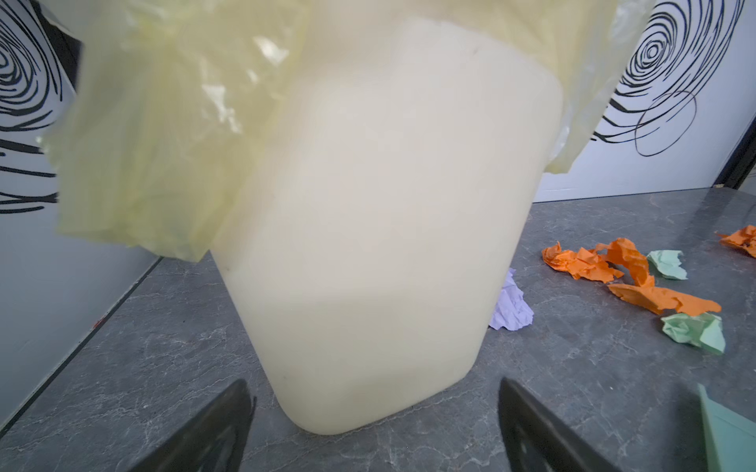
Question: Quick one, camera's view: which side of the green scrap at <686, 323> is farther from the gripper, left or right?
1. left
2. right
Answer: 2

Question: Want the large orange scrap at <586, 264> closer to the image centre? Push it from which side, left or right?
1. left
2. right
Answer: 2

